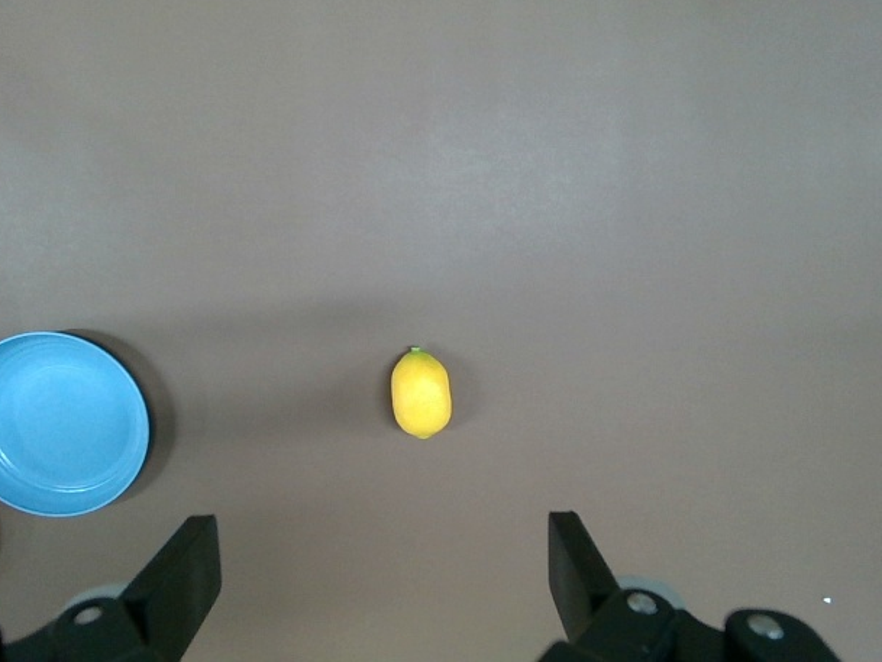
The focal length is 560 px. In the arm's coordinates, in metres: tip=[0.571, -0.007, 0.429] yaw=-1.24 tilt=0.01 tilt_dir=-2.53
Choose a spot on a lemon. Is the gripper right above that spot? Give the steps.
Lemon: at (420, 386)
Going straight down, the gripper lands at: (406, 321)
Error right in the picture ≈ 0.014 m
Error up in the picture ≈ -0.055 m
Picture right, in the arm's axes = (cos(yaw), sin(yaw)) = (cos(-1.24), sin(-1.24)) = (0.325, -0.946)
Picture up, in the arm's axes = (-sin(yaw), cos(yaw)) = (0.946, 0.325)
Move = error right * picture right + error up * picture up = 0.014 * (0.325, -0.946) + (-0.055) * (0.946, 0.325) = (-0.047, -0.031) m
Goal = tip + move = (0.571, -0.007) + (-0.047, -0.031) = (0.524, -0.038) m
Distance to move = sqrt((-0.047)^2 + (-0.031)^2) = 0.056 m
Lined up (within 0.02 m)? 0.056 >= 0.02, so no
